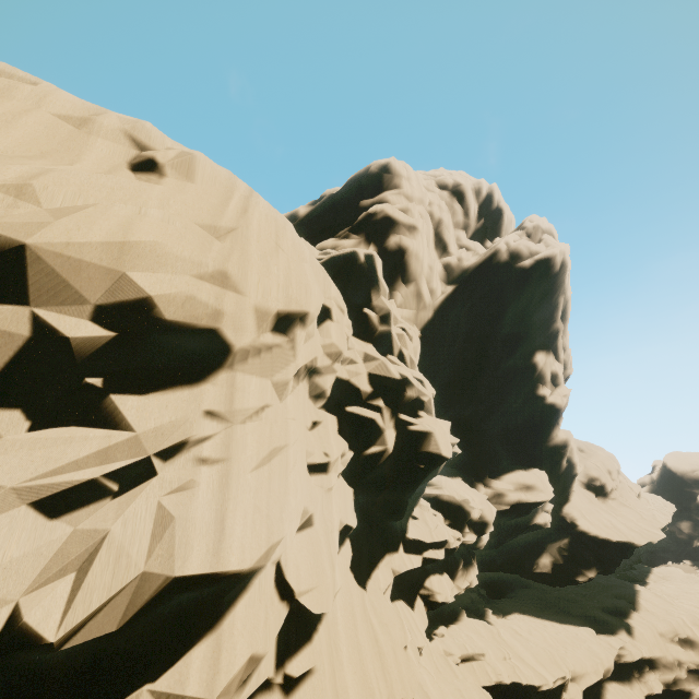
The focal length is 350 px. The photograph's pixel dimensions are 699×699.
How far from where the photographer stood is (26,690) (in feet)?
13.2

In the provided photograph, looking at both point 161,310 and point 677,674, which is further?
point 677,674

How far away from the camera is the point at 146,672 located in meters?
4.84

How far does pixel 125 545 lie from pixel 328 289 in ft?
30.6

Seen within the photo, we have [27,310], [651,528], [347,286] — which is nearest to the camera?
[27,310]

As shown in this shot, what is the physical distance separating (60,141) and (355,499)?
13142mm

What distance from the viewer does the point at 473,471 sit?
2788 cm

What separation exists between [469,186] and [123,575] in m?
34.6

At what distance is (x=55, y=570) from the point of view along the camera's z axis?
162 inches

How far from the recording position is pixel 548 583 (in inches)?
1185

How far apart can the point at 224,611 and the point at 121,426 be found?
3.71 meters

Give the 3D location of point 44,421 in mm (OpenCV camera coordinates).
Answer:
(-3995, 936, 4574)

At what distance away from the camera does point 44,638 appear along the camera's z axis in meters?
3.78

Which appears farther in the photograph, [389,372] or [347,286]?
[347,286]

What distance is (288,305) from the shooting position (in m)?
7.44

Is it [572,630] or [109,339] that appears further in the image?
[572,630]

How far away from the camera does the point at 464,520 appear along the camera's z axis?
20953mm

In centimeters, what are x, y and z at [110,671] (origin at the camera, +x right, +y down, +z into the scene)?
(-319, 430, 467)

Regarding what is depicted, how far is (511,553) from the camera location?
106ft

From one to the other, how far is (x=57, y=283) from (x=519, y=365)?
31.9 m

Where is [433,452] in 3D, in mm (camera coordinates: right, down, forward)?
(3192, 3943, 13352)

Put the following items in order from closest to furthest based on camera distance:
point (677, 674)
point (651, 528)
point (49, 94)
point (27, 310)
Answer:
point (27, 310)
point (49, 94)
point (677, 674)
point (651, 528)

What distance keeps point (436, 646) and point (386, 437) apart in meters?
13.6
